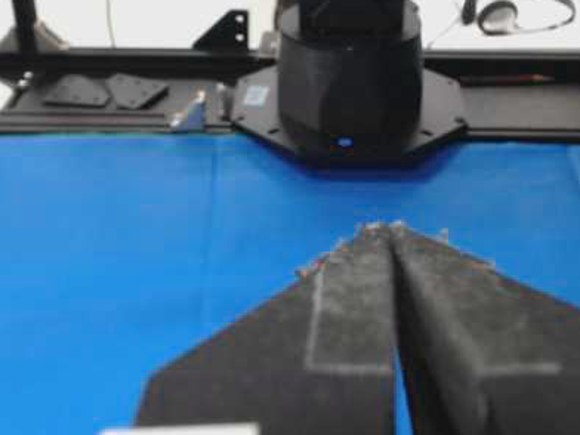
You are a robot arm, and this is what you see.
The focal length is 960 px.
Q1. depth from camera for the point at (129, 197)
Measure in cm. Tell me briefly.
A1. Roughly 74.7 centimeters.

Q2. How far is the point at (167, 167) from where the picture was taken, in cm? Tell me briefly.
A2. Close to 78.5 centimeters.

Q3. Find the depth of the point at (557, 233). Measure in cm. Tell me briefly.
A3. Roughly 69.7 centimeters.

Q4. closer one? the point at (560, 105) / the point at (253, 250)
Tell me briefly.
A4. The point at (253, 250) is in front.

